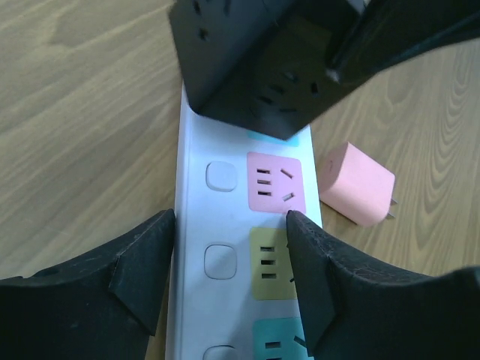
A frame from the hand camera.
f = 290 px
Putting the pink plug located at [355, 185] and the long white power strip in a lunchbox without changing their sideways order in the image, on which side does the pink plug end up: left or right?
Right.
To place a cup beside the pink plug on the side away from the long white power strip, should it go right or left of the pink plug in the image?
Right.
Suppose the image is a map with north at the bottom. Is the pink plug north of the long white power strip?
No.
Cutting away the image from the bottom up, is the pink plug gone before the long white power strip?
No.
